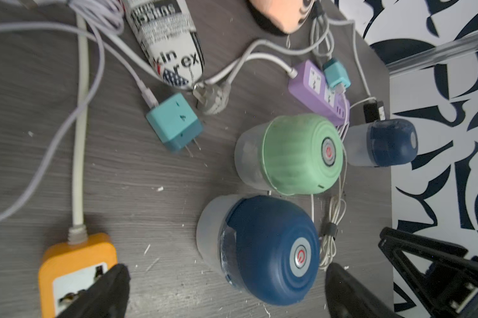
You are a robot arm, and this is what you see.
| the small teal plug adapter at column 172, row 118 left-right offset from the fingertips (centimeters; use signs: + is right) | -5 |
| remaining TCP advance to the small teal plug adapter at column 172, row 118 (centimeters) | 14 |
| Vertical gripper aim correction toward the small teal plug adapter at column 172, row 118 (wrist cam) | up |
